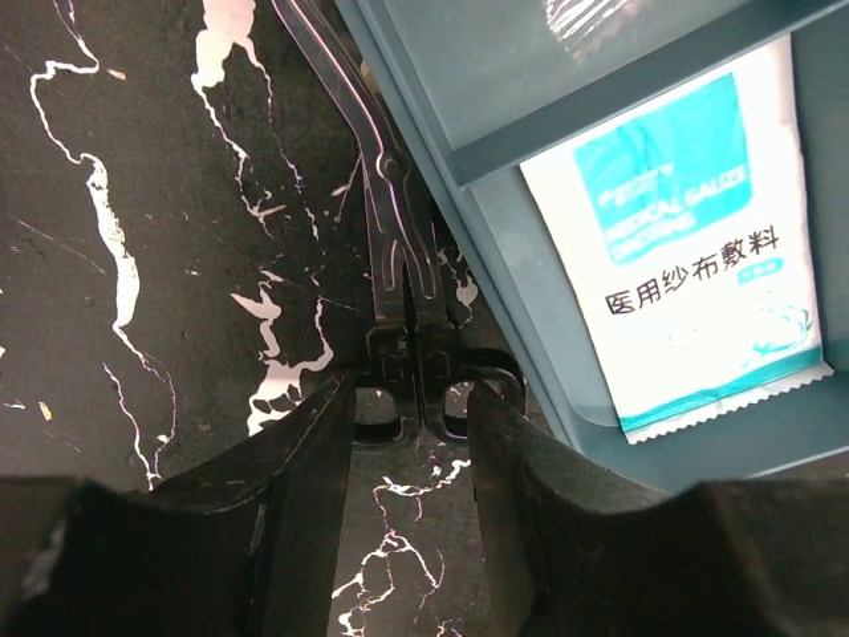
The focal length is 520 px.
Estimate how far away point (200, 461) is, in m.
0.176
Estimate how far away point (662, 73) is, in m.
0.103
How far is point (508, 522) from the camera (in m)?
0.080
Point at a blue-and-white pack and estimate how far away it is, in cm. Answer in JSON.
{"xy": [673, 205], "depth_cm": 12.0}
